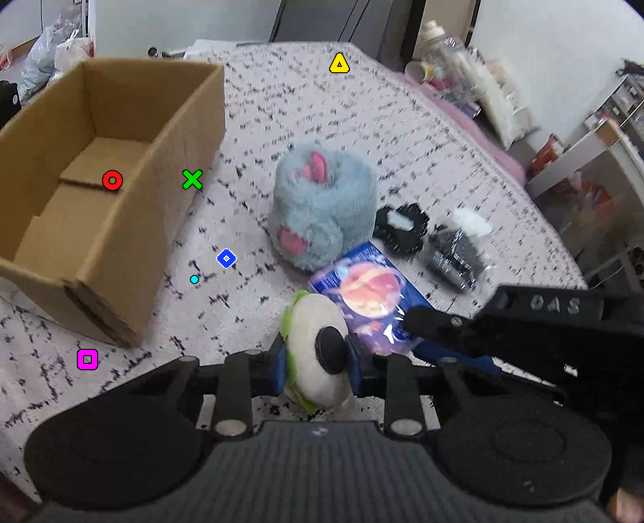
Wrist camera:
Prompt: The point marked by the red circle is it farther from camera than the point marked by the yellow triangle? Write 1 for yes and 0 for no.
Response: 0

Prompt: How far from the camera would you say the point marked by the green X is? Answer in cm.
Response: 19.3 centimetres

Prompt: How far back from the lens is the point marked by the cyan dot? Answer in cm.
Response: 19.7 centimetres

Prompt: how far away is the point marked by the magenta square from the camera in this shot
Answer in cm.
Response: 14.7 centimetres

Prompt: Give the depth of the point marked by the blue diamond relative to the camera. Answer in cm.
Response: 21.3 centimetres

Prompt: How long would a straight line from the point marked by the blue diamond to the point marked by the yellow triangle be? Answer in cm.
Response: 42.5 centimetres

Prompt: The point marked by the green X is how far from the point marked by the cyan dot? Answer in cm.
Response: 7.1 centimetres

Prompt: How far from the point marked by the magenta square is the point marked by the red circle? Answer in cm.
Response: 15.3 centimetres

